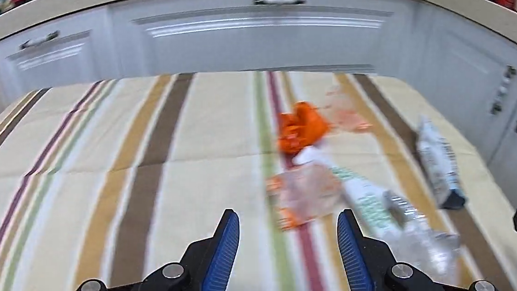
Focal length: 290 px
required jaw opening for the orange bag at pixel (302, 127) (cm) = 5.0
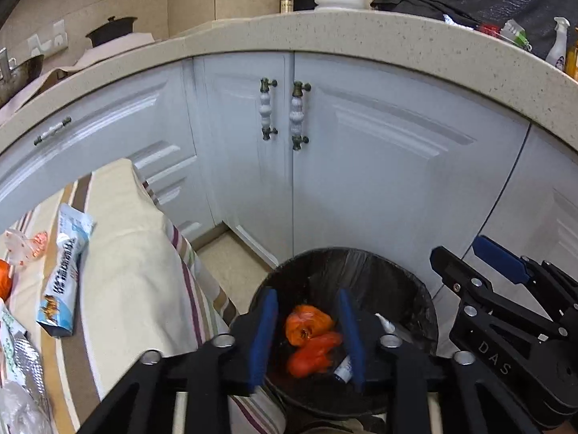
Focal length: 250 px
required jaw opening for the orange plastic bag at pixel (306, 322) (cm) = 7.3
